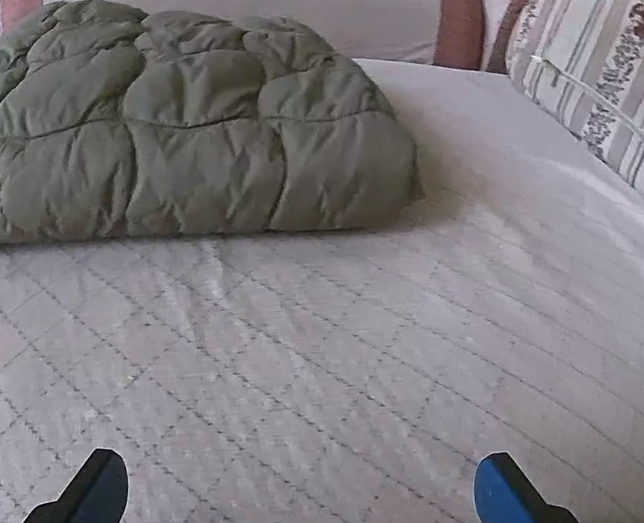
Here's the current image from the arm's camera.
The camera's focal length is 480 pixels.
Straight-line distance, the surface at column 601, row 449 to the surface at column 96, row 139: 37.1 cm.
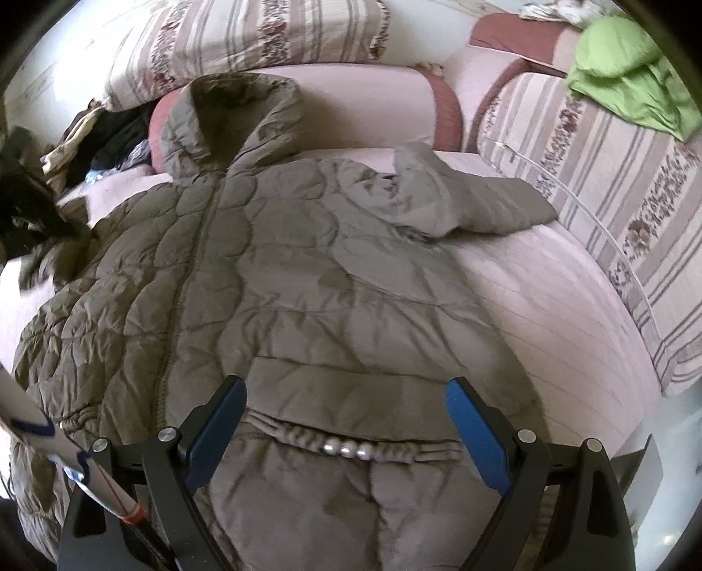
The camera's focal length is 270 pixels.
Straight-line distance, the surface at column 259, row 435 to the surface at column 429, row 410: 10.2 cm.
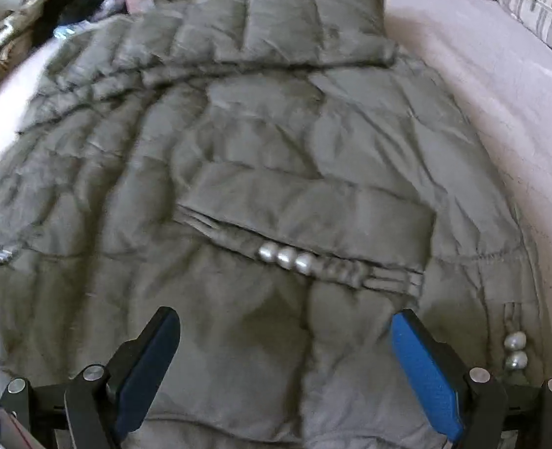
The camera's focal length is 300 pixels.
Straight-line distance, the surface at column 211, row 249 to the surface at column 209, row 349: 5.0 cm.
